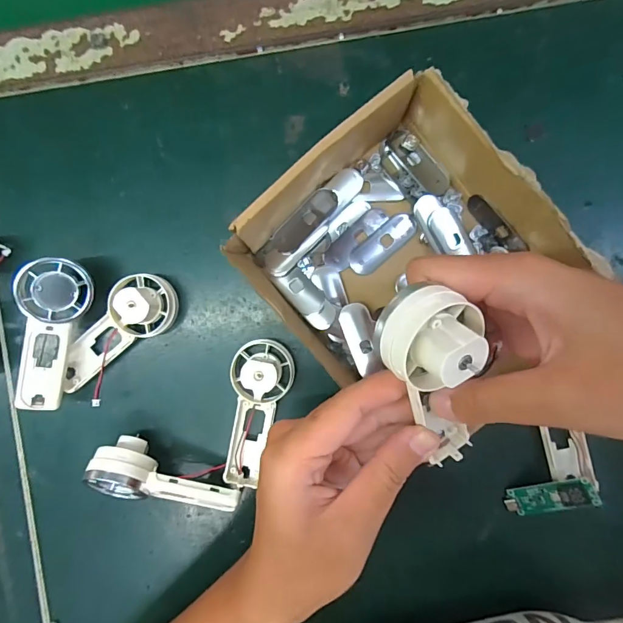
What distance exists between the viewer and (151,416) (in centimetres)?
27.9

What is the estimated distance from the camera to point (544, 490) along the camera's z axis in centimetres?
25.7

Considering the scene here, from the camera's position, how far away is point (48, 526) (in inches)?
11.06

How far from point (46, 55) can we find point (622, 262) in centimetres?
39.6

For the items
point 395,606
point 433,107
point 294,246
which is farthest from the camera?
point 395,606

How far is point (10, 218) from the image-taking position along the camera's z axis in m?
0.275

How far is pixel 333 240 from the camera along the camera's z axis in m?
0.262

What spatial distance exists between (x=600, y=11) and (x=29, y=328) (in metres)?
0.399

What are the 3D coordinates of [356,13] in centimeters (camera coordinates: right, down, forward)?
(2.9, -19.1, 26.4)

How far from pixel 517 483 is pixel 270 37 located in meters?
0.331

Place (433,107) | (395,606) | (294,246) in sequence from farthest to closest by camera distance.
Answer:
(395,606)
(294,246)
(433,107)

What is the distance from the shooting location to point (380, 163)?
262mm

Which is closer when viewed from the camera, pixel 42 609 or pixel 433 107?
pixel 433 107

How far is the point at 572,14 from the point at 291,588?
0.360 metres

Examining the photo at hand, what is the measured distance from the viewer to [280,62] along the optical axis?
0.265 m

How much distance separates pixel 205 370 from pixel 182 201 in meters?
0.113

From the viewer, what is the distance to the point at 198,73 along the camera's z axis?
10.56 inches

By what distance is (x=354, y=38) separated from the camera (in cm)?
26.5

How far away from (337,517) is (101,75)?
0.984 feet

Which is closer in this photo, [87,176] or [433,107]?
[433,107]

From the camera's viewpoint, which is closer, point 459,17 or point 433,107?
point 433,107

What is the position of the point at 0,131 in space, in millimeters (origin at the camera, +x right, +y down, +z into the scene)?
(-205, -119, 272)

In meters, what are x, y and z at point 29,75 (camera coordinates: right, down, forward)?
(-0.184, -0.154, 0.270)
